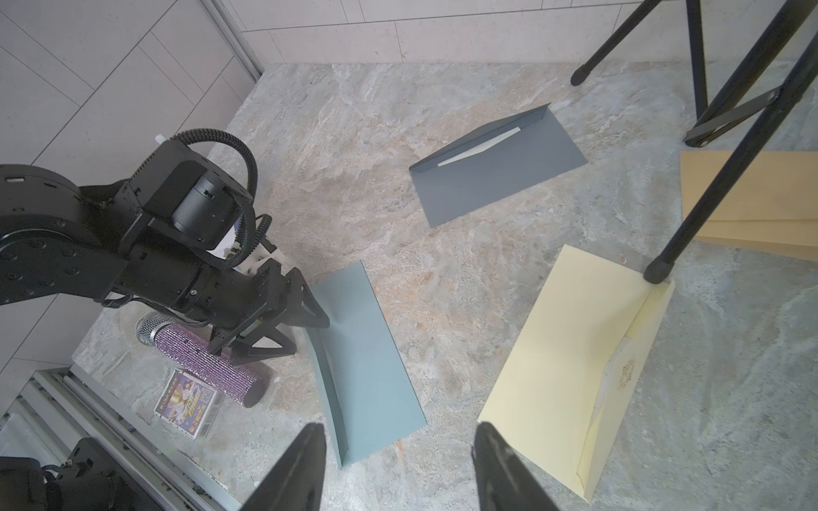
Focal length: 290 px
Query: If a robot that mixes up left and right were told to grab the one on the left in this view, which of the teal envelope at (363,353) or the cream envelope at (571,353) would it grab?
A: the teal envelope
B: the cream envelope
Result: B
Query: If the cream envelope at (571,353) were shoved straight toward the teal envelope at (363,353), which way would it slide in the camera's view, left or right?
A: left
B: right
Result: A
